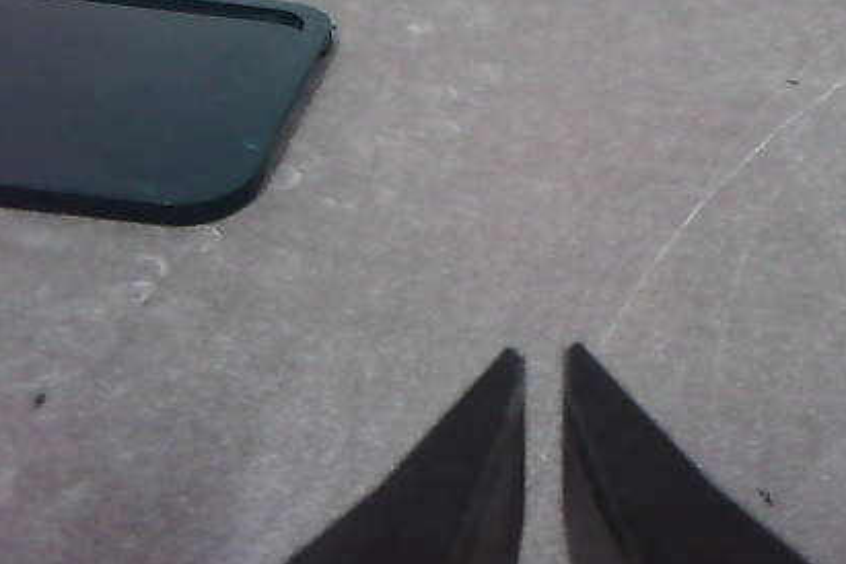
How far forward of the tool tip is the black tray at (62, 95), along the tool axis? 0.240 metres.
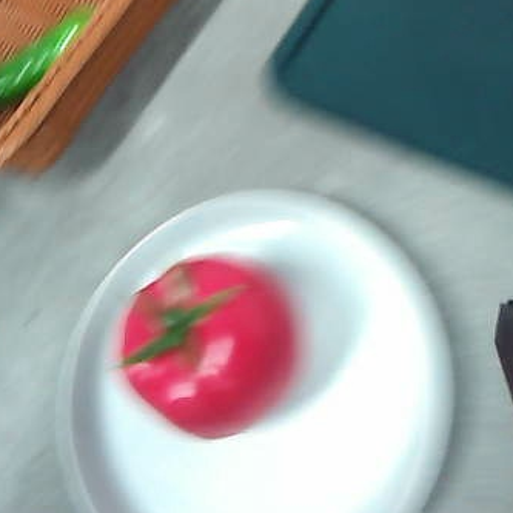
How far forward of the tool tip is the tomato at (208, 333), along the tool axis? 0.143 metres.
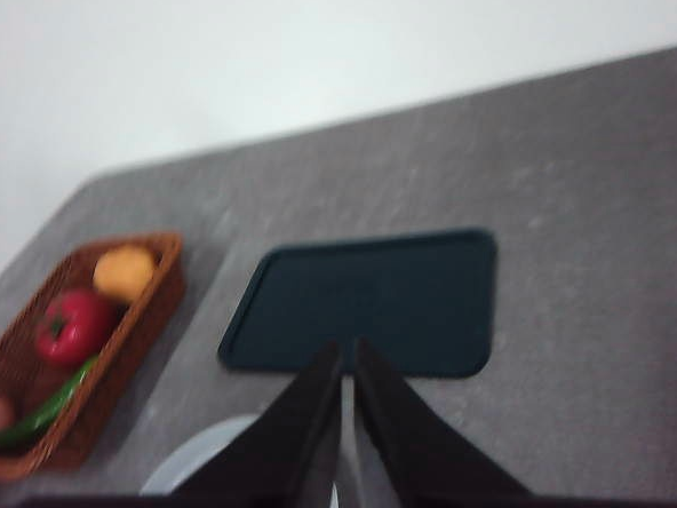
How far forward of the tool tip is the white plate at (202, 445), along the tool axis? 0.236 metres.
